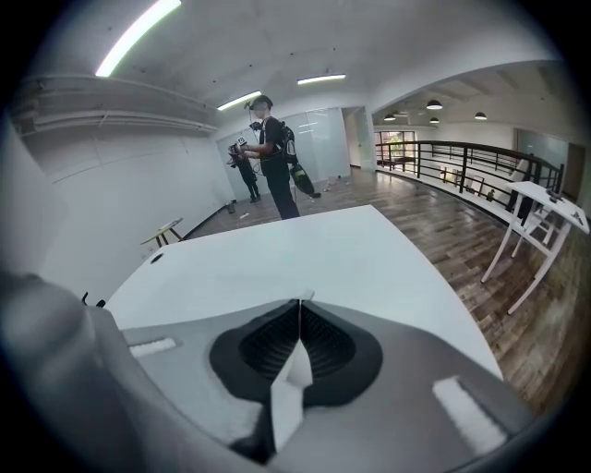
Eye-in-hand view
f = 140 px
Prompt: I want to know how far the spot at pixel [377, 207] is from the spot at pixel [377, 162]. Give it in feet.
Response: 11.0

Prompt: How far from the spot at pixel [180, 198] is the spot at pixel [306, 210]? Give it in feet.
Response: 9.4

Prompt: Checking: how far is the spot at pixel [284, 186] from my camera right now? Give it in feet.
Response: 4.7

